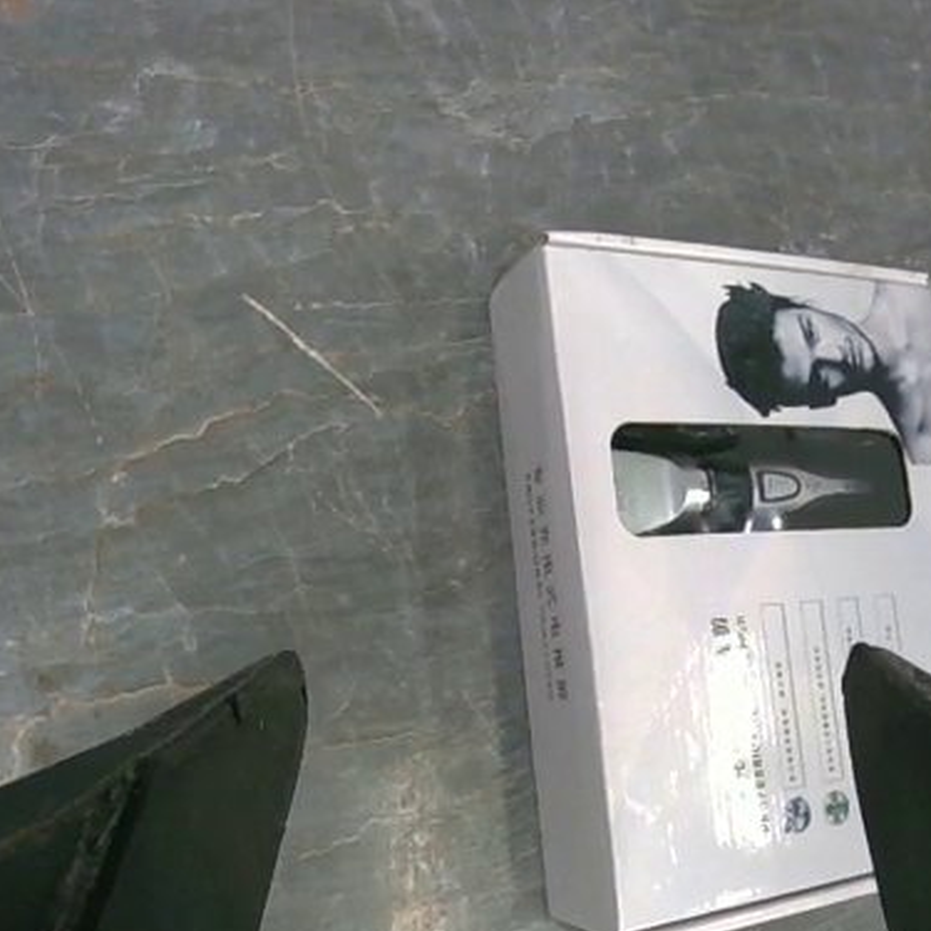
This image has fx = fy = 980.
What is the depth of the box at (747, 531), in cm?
39.7
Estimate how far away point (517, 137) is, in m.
0.447
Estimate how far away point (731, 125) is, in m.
0.507
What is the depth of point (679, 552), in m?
0.376
